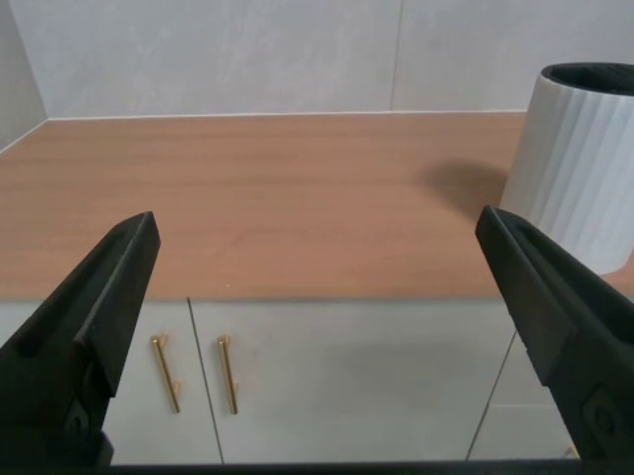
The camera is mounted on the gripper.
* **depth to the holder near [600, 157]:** 0.429m
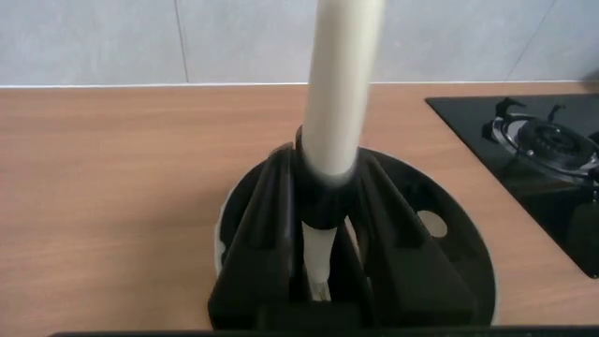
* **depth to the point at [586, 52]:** 0.690m
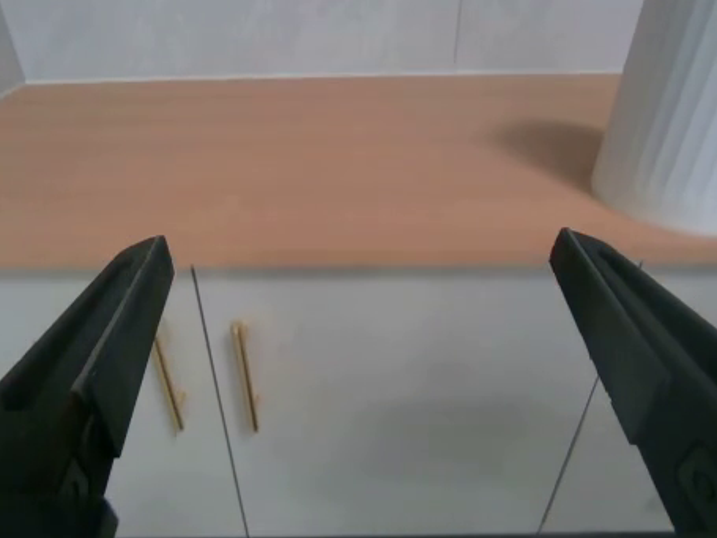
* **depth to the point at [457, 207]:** 0.480m
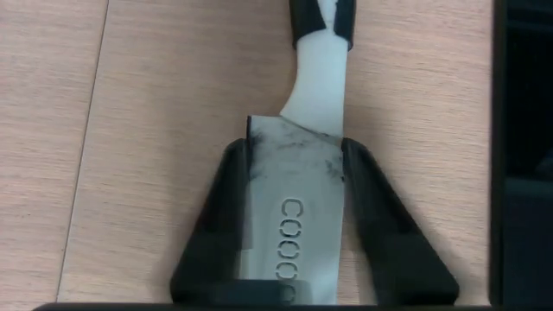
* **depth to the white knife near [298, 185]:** 0.119m
